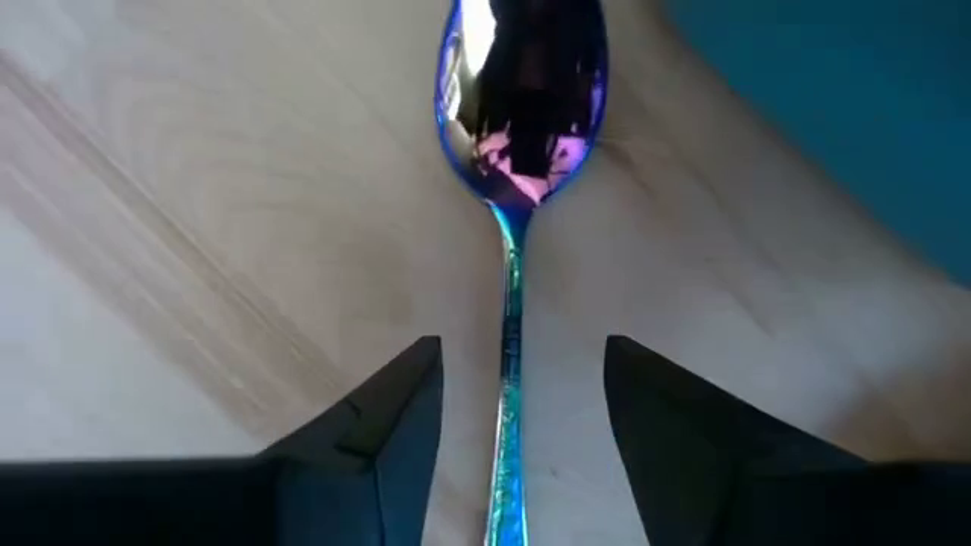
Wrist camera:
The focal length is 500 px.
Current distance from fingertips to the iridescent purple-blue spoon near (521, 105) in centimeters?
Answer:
5.3
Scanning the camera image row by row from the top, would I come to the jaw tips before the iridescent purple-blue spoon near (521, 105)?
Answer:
no
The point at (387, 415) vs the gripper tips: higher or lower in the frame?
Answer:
lower
